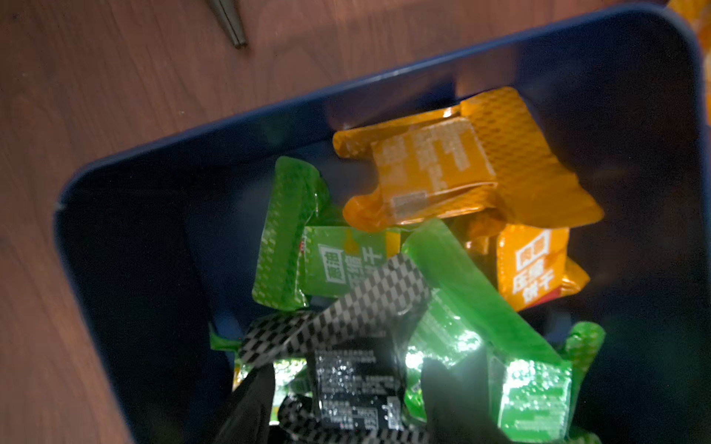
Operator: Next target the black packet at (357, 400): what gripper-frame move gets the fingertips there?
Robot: Right by 0.2 centimeters; down by 1.3 centimeters; back by 0.4 centimeters.
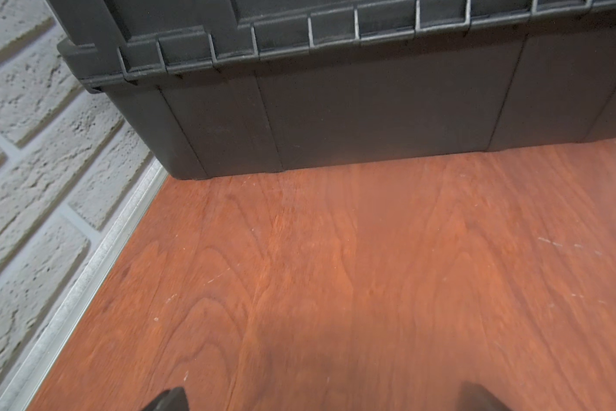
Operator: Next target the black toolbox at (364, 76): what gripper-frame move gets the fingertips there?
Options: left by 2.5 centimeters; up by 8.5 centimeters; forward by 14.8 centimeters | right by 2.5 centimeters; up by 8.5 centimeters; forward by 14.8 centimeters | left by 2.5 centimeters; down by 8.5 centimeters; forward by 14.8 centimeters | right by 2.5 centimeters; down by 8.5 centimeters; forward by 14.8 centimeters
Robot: right by 2.5 centimeters; up by 8.5 centimeters; forward by 14.8 centimeters
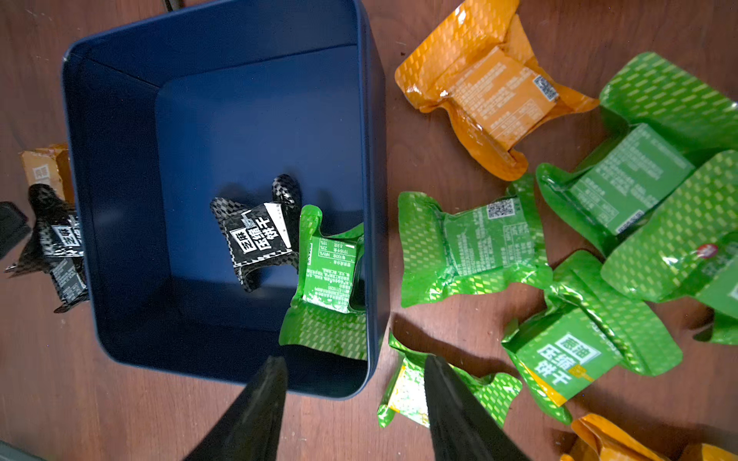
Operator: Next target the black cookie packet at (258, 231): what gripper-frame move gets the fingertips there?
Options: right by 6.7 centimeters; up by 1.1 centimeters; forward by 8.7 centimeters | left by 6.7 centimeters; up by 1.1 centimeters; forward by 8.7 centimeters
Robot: left by 6.7 centimeters; up by 1.1 centimeters; forward by 8.7 centimeters
